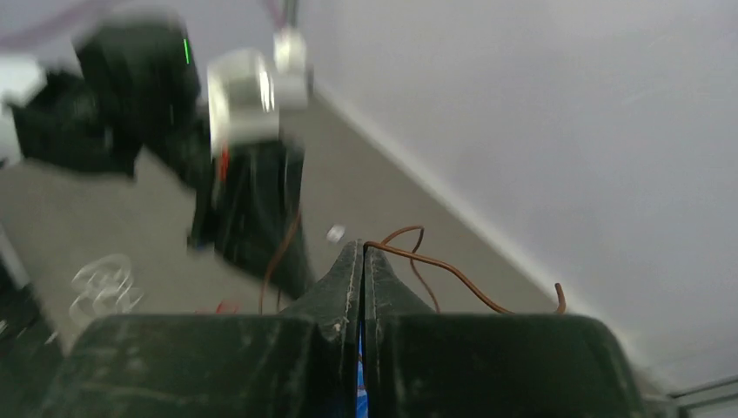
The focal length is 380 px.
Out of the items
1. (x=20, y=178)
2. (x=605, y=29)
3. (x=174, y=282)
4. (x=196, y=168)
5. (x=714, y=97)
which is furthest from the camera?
(x=20, y=178)

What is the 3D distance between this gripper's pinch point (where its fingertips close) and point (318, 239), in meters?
0.591

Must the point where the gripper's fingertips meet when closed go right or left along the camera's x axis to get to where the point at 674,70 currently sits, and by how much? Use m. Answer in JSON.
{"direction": "right", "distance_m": 0.411}

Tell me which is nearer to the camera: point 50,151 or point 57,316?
point 50,151

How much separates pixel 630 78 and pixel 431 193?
1.426 feet

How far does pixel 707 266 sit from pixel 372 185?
0.601 meters

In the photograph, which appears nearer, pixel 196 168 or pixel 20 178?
pixel 196 168

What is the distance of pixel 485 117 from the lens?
0.727m

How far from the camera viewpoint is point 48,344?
52.8 cm

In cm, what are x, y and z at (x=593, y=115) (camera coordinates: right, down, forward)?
(35.2, -15.1, 59.3)

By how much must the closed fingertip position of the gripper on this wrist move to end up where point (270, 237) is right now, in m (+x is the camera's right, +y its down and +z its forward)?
(-0.070, 0.003, 0.124)

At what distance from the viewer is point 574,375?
31 mm

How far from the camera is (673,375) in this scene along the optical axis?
697 millimetres

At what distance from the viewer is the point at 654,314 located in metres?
0.669

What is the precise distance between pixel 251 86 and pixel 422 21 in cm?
59.9

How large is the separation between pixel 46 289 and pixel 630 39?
0.933 meters

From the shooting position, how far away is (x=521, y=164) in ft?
2.359

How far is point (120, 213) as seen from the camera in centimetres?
67.5

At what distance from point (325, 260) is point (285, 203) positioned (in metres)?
0.436

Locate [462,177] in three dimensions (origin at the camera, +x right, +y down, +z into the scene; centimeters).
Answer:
(20.2, -7.3, 83.3)

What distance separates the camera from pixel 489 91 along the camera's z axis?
0.697 metres

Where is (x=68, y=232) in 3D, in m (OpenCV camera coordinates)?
(-0.515, 0.039, 0.633)

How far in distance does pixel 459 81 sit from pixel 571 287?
47.4 cm

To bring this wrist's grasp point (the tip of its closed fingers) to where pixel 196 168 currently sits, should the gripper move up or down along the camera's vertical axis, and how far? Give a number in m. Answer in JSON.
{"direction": "up", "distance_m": 0.047}

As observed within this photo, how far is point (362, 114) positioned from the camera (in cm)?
96.6

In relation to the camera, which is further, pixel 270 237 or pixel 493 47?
pixel 493 47

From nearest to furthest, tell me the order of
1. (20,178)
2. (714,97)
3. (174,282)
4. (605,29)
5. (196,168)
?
(196,168)
(714,97)
(605,29)
(174,282)
(20,178)
